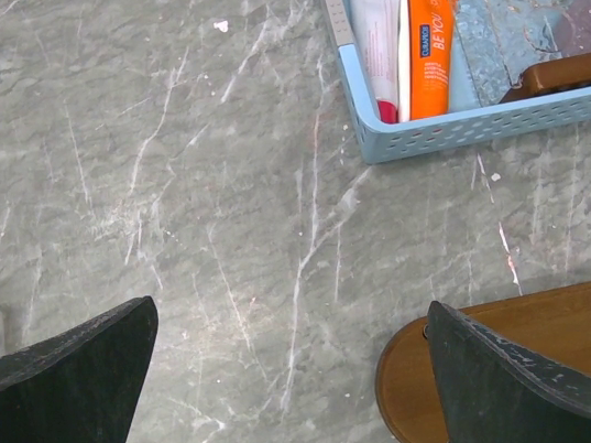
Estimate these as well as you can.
Forward distance along the gripper's axis, fingertips to the orange toothpaste? I need it in inches. A rough figure will do. Return JSON. Answer: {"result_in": 12}
Forward distance along the gripper's axis, fingertips to the white tube at (373, 42)? I need it in inches. A rough figure will do. Return JSON. Answer: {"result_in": 11}
Which way should the end effector shift to line up with the orange toothpaste, left or right? Return JSON. Answer: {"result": "right"}
Which way to the white tube at (373, 42) from the tool tip, left or right? Return JSON. Answer: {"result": "right"}
